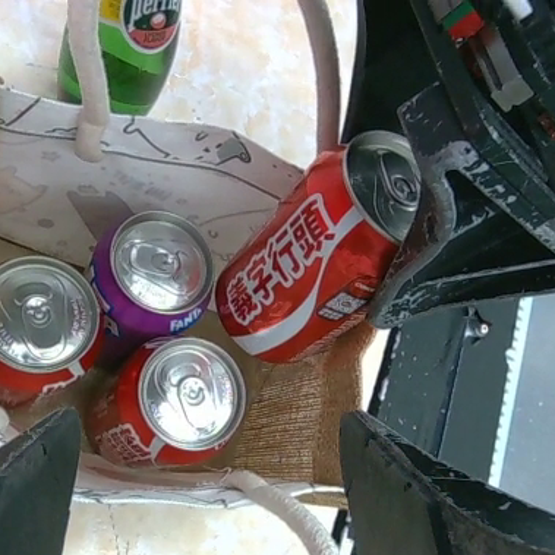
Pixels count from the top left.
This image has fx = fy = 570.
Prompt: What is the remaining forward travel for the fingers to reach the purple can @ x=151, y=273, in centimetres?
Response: Depth-wise, along the approach, the purple can @ x=151, y=273 lies in front of the fingers by 12.7 centimetres.

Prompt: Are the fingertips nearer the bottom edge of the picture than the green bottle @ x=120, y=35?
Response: Yes.

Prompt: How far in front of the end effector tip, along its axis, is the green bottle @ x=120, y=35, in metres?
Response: To be level with the green bottle @ x=120, y=35, the gripper must still advance 0.257 metres.

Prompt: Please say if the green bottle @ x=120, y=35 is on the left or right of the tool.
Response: To center on the green bottle @ x=120, y=35, the arm must translate left.

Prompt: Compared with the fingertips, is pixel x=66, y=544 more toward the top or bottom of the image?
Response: Pixel x=66, y=544 is closer to the bottom edge than the fingertips.

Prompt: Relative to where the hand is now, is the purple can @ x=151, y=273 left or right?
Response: In the photo, the purple can @ x=151, y=273 is found to the left of the gripper.

